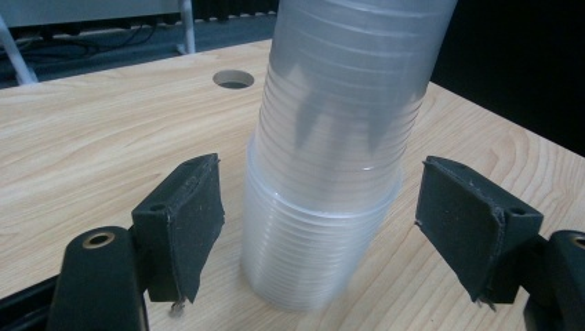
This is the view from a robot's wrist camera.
From the camera's point of view, is the surface at column 185, row 64 more than 20 cm away? Write 1 for yes and 0 for no.
1
How far into the scene is the surface at column 475, row 175, counting from the camera (cm)? Tell me briefly.
8.5 cm from the camera.
What's the camera-distance offset of the surface at column 556, row 54 beyond the surface at column 294, row 14 (cm)? Tell me briefly.
by 62.6 cm
quick check: the surface at column 370, row 177 or the surface at column 173, row 175 closer to cam? Tell me briefly.
The surface at column 173, row 175, it seems.
Estimate the camera's range to the surface at column 433, row 167. In cm, please. Tell me briefly.
Roughly 9.3 cm from the viewpoint.
Say how far the surface at column 433, row 167 is from the surface at column 556, row 54. In cm, please. Tell me briefly.
That's roughly 89.4 cm.
